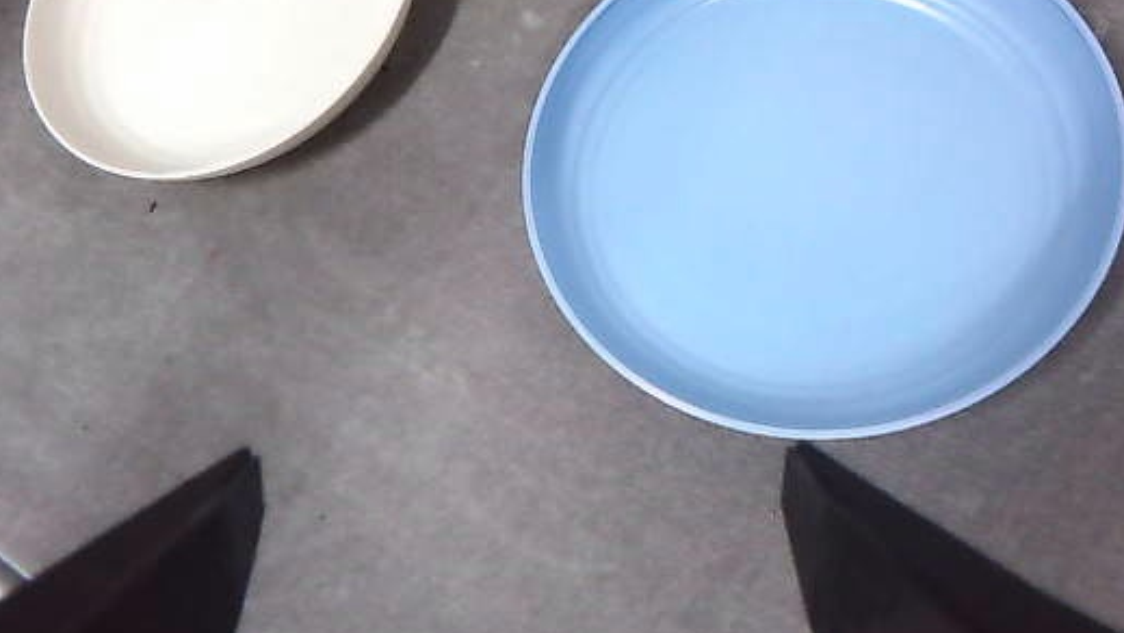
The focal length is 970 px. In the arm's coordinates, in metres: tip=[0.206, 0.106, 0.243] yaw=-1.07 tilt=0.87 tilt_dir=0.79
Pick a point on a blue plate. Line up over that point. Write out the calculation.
Blue plate: at (830, 148)
Where the gripper would land: (741, 626)
Gap right in the image: about 0.049 m
Gap up in the image: about 0.162 m
Image right, in the arm's axes = (cos(yaw), sin(yaw)) = (cos(-1.07), sin(-1.07)) = (0.480, -0.877)
Image up, in the arm's axes = (-sin(yaw), cos(yaw)) = (0.877, 0.480)
Move = gap right * image right + gap up * image up = 0.049 * (0.480, -0.877) + 0.162 * (0.877, 0.480) = (0.166, 0.035) m
Target = tip + move = (0.206, 0.106) + (0.166, 0.035) = (0.372, 0.141) m
Distance to move = sqrt(0.166^2 + 0.035^2) = 0.170 m
Lined up before the move (within 0.02 m)? 0.170 >= 0.02, so no
